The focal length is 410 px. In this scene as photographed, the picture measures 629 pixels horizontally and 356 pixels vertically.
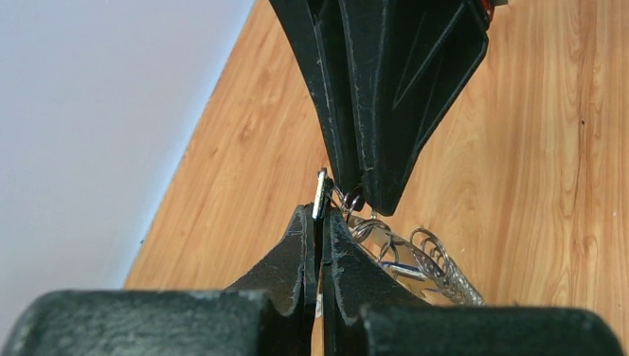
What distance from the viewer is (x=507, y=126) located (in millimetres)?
426

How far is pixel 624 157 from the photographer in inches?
13.78

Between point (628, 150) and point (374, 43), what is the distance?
0.345 m

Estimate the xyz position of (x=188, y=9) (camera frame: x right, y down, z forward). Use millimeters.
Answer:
(-250, -333, 803)

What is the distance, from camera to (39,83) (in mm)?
612

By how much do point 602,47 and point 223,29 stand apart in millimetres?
698

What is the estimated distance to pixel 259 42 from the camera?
0.814 metres

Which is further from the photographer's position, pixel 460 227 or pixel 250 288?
pixel 460 227

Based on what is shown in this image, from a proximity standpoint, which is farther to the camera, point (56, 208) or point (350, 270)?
point (56, 208)

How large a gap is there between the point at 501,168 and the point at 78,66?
63.9 centimetres

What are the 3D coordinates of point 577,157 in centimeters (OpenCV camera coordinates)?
(24.5, -1.9, 37.3)

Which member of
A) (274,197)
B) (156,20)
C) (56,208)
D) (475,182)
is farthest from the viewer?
(156,20)

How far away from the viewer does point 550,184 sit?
1.232ft

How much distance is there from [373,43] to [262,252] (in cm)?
45.0

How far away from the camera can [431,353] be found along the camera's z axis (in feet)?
0.102

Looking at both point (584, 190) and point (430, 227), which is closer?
point (584, 190)

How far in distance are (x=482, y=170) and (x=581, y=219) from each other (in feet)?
0.332

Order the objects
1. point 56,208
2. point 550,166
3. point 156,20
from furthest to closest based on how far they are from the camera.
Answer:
point 156,20
point 56,208
point 550,166

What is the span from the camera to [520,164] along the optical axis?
1.315 feet

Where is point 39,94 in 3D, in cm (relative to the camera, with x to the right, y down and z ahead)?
(-41.2, -12.6, 61.2)

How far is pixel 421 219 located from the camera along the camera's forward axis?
0.435 meters

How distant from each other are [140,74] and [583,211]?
2.292 ft

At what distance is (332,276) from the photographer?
86 millimetres
